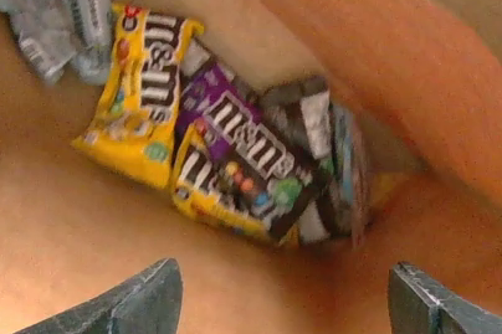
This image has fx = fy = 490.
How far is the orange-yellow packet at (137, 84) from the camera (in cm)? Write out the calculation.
True size ≈ 10.6 cm
Edge pixels: (118, 171), (154, 12)
Apparent size = √((154 - 118)² + (171 - 12)²) = 163 px
Distance from the camera = focal length · true size / apparent size = 490 · 10.6 / 163 = 31.9 cm
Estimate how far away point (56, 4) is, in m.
0.312
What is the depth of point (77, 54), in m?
0.319
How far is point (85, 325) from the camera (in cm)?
9.1
